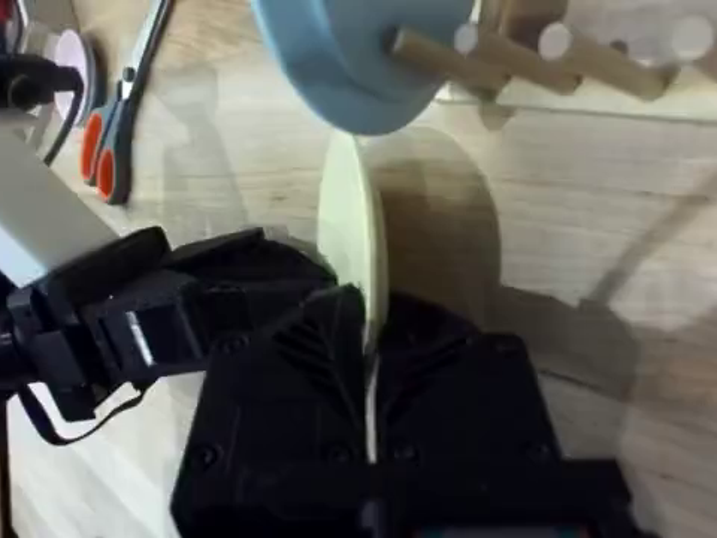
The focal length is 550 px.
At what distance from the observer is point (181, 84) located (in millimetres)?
369

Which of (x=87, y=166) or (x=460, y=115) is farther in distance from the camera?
(x=87, y=166)

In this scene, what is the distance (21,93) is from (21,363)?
0.146 metres

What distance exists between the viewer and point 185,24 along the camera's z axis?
14.18 inches

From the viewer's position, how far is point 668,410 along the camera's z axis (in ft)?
0.555

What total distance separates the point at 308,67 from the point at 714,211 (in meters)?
0.122

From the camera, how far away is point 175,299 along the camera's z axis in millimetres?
223

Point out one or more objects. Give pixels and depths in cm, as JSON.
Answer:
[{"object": "small pink dish", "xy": [70, 48], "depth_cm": 46.8}, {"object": "dish rack", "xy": [628, 67], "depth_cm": 13.0}]

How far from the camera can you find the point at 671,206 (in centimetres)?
16.4

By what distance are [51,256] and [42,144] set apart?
0.412 m

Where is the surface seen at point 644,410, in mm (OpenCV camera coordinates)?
(91, 45, 174)

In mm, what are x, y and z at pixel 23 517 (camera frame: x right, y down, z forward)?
(-462, 343, 762)

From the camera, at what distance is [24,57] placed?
31.1 centimetres

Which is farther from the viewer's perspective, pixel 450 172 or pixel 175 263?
pixel 175 263

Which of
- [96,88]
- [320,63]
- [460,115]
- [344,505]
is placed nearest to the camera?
[344,505]

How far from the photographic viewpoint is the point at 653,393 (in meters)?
0.172

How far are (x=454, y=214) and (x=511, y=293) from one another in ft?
0.130

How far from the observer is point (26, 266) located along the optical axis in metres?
0.248
